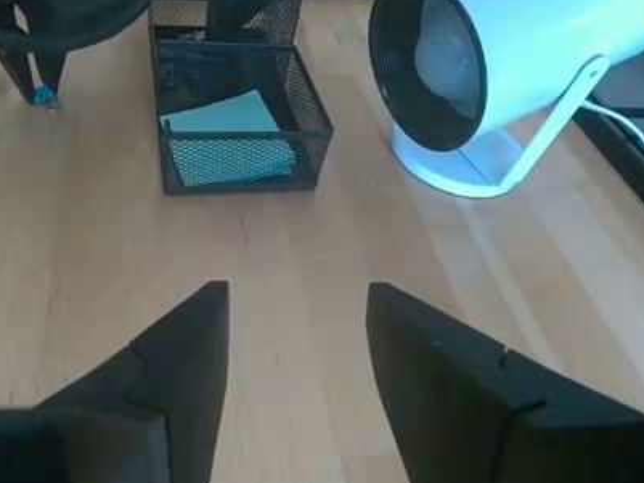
<question>How much extra distance from the camera does the organizer at 228,137 have compared with the spot at pixel 463,389? Measure in millimeters. Leave out the unit.</question>
<answer>233</answer>
<question>Using depth, how far is the organizer at 228,137 from the spot at pixel 611,206? Measure in millimeters. Leave out the unit.</question>
<answer>292</answer>
<question>From the camera's point of view, is the spot at pixel 611,206 more than 600 millimetres away? Yes or no?</question>
<answer>no</answer>
<question>Looking from the camera, how much further away is the spot at pixel 506,159 than the spot at pixel 251,326? Measure in millimeters. Leave out the unit.</question>
<answer>109</answer>
<question>Which is closer: the spot at pixel 267,381, the spot at pixel 158,55?</question>
<answer>spot at pixel 267,381</answer>
<question>What's the depth of the spot at pixel 513,198 in this frame? Measure in millimeters. Leave out the unit.</question>
<answer>398</answer>
<question>Can you estimate how far the spot at pixel 506,159 is from the spot at pixel 463,389? Measure in millimeters. Leave out the unit.</question>
<answer>343</answer>
